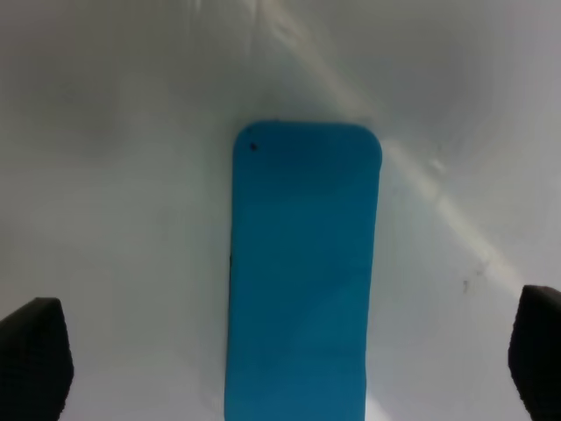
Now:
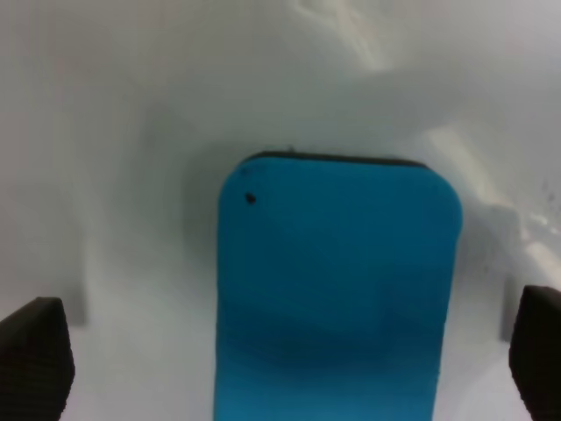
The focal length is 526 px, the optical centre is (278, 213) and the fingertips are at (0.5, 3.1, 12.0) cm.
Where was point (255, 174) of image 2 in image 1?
[256, 131]
